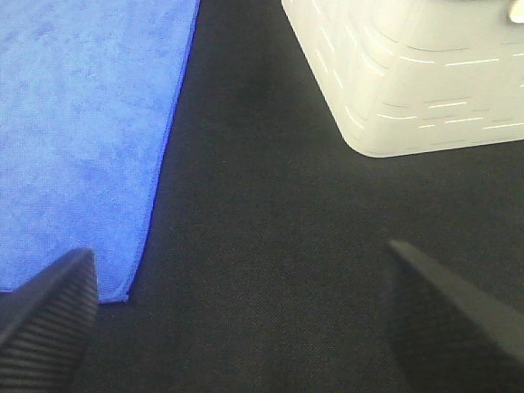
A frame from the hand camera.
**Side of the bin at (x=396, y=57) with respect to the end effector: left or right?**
right

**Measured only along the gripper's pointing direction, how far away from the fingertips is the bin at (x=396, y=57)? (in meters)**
0.236 meters

